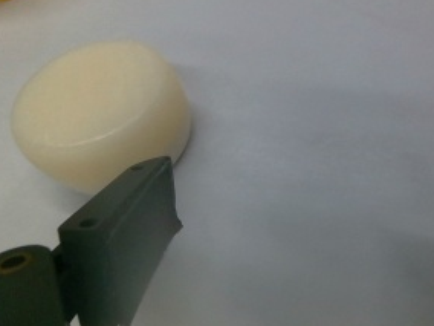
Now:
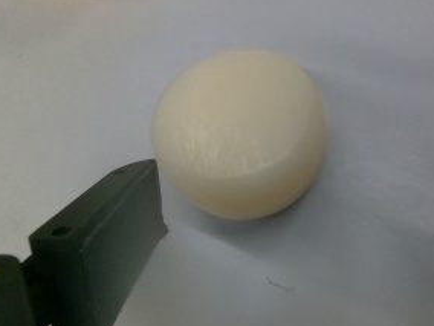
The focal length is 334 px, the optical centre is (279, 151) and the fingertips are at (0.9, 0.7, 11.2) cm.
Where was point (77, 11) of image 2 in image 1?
out of view
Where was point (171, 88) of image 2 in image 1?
[37, 79]
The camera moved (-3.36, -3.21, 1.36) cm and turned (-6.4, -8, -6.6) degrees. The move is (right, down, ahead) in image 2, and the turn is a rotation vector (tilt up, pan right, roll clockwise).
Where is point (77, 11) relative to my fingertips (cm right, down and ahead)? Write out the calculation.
In image 1: out of view, so can't triangulate
Depth by eye ≈ 22.4 cm
Right of the camera ≈ -13.7 cm
Down from the camera ≈ -9.5 cm
Offset = (right, down, depth) − fingertips = (-13.7, -9.5, 22.4) − (0.9, 0.7, 11.2) = (-14.6, -10.2, 11.2) cm
Is that point where the fingertips would close? no
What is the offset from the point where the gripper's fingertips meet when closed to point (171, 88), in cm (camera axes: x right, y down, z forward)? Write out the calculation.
In image 1: (37, 79)
Lens distortion: small
Without the rotation = (37, 79) rotated by (6.4, 8, 6.6) degrees = (106, 23)
Parallax in x = 106 − 171 = -65 px
Pixels from centre = 106 − 279 = -173 px
Depth = (focal length × move right − pixels from centre × move ahead) ÷ parallax = (334 × (-3.36) − (-173) × 1.36) ÷ (-65) = (-1122.24 − (-235.28)) ÷ (-65) = -886.96 ÷ (-65) = 13.6 cm
Right of the camera = (x − centre x) × depth ÷ focal length = (171 − 279) × 13.6 ÷ 334 = -4.4 cm
Down from the camera = (y − centre y) × depth ÷ focal length = (88 − 151) × 13.6 ÷ 334 = -2.6 cm
Offset = (right, down, depth) − fingertips = (-4.4, -2.6, 13.6) − (0.9, 0.7, 11.2) = (-5.3, -3.3, 2.4) cm
Is that point where the fingertips would close? no
